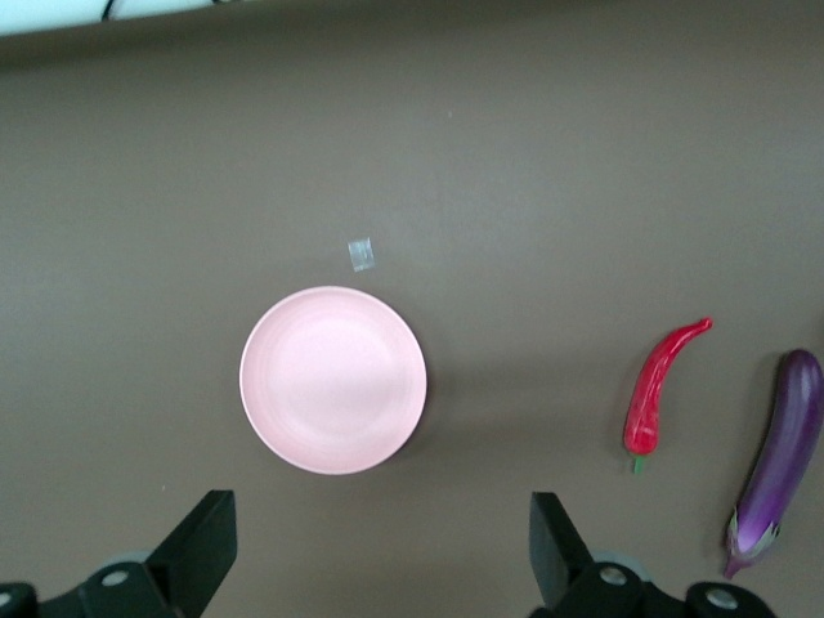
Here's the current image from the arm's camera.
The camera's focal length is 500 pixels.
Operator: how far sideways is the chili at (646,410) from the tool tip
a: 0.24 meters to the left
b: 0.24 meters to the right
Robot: b
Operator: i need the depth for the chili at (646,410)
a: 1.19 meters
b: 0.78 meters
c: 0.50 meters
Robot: c
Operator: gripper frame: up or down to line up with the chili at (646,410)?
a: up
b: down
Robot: b
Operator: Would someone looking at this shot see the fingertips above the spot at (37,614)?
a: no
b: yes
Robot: b
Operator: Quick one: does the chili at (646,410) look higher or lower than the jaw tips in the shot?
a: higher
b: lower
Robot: a
